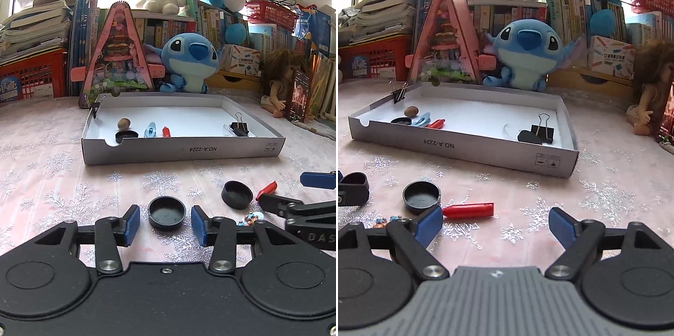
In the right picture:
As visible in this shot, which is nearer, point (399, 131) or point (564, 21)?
point (399, 131)

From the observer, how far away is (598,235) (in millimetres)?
80

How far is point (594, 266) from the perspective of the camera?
58 mm

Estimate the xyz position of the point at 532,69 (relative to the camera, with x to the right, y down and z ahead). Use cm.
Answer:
(5.4, -19.9, 40.3)

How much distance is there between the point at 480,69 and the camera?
17.42 inches

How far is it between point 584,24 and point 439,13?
1.237ft

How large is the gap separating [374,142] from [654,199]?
364mm

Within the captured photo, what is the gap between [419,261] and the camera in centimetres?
6.1

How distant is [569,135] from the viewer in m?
0.277

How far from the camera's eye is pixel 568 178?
238 mm

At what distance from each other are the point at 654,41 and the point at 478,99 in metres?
0.416

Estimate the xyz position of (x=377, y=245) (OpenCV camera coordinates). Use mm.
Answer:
(-55, 34, 78)

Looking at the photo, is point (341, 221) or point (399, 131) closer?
point (341, 221)

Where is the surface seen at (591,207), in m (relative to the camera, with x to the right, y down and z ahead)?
(0.085, 0.040, 0.203)

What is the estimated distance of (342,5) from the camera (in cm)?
48.7

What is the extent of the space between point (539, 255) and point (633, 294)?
0.382ft

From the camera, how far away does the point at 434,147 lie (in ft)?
0.778

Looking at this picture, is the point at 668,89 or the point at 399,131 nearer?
the point at 399,131

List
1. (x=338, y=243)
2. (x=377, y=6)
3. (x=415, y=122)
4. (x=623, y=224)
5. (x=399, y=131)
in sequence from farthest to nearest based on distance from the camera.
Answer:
(x=377, y=6), (x=415, y=122), (x=399, y=131), (x=623, y=224), (x=338, y=243)

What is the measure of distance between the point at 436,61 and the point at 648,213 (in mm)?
480

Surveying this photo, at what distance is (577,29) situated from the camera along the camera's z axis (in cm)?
47.8

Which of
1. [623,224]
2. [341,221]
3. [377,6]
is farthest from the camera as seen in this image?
[377,6]

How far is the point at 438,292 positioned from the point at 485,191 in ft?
0.523
